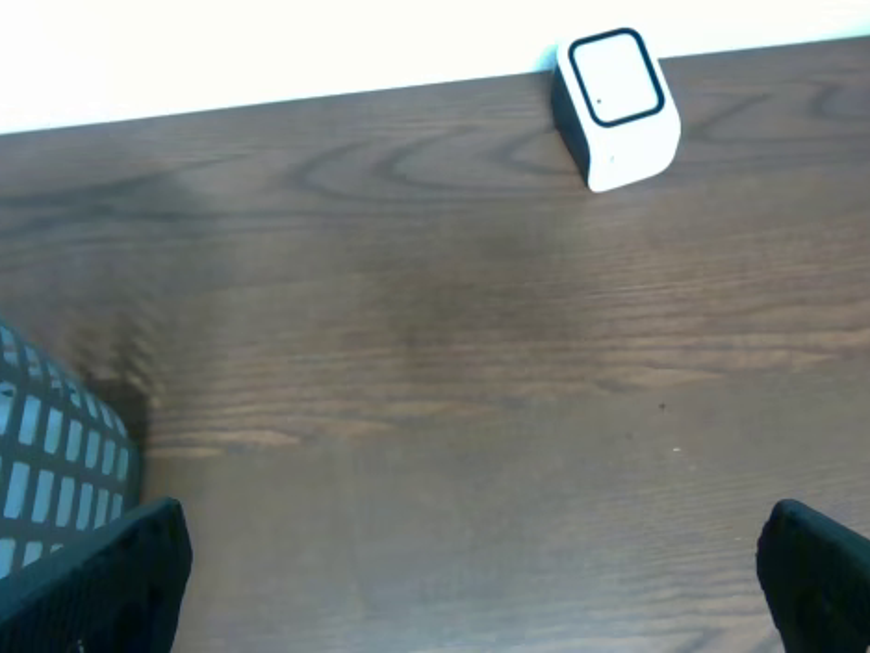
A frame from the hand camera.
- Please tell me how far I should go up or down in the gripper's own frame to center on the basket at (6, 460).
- 0.116 meters down
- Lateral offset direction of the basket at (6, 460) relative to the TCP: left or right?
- left
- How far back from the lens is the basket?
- 0.288 meters
